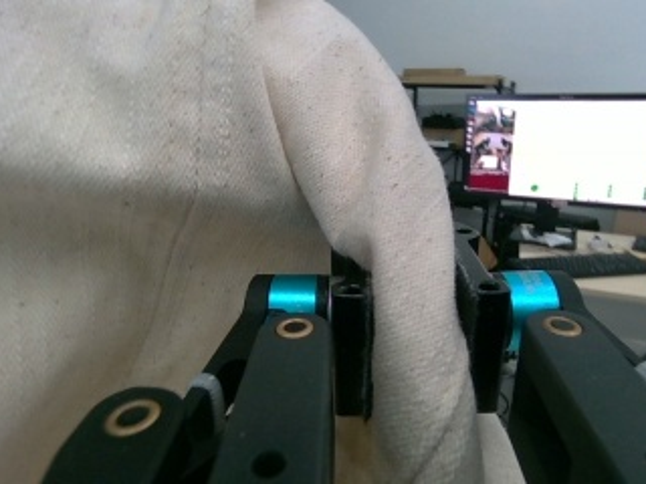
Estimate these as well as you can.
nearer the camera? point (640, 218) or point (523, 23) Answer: point (640, 218)
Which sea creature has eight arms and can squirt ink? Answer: An octopus
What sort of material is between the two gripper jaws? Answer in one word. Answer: Fabric
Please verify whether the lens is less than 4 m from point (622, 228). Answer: yes
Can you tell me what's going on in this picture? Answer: A black gripper with bright blue parts is pinching a fold of cream-coloured fabric, with a desk and a computer screen in the background.
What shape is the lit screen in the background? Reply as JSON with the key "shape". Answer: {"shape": "rectangle"}
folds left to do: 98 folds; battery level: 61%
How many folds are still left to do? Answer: 98 folds
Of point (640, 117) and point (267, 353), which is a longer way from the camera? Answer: point (640, 117)
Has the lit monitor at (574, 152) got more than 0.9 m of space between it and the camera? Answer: yes
